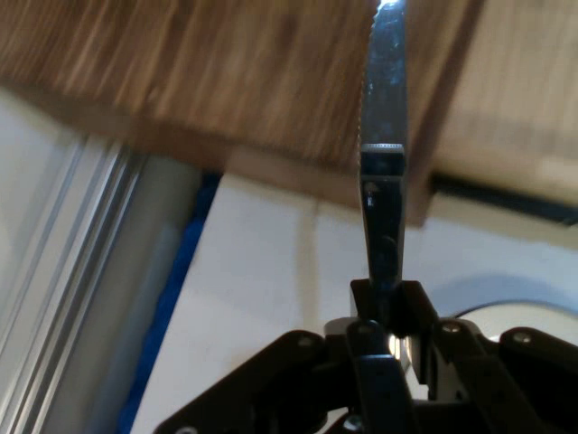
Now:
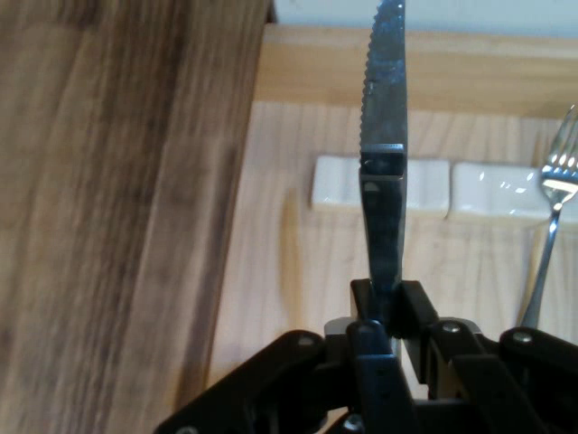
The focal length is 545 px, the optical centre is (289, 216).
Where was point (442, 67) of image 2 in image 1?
out of view
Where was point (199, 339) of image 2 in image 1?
[456, 42]
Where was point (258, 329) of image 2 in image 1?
[472, 97]
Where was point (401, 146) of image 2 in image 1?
moved
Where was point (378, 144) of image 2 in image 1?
moved
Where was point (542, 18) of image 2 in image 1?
out of view
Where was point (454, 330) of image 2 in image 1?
on the gripper
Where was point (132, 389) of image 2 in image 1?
hidden
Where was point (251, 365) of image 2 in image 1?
on the gripper
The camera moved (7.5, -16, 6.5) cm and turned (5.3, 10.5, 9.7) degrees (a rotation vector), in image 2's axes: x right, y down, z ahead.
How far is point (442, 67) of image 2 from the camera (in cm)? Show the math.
In image 1: out of view, so can't triangulate
Depth by eye ≈ 40.1 cm
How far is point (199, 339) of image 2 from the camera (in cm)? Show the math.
In image 1: (456, 42)
Lens distortion: small
Corrected for the turn = (456, 42) rotated by (-5.3, -10.5, -9.7) degrees = (324, 85)
Disparity in y = 85 - 339 = -254 px
Pixels from centre = 85 - 216 = -131 px
Depth = (focal length × move down - pixels from centre × move ahead) / disparity = (545 × (-16) - (-131) × 6.5) / (-254) = (-8720 - (-851.5)) / (-254) = -7868.5 / (-254) = 31.0 cm
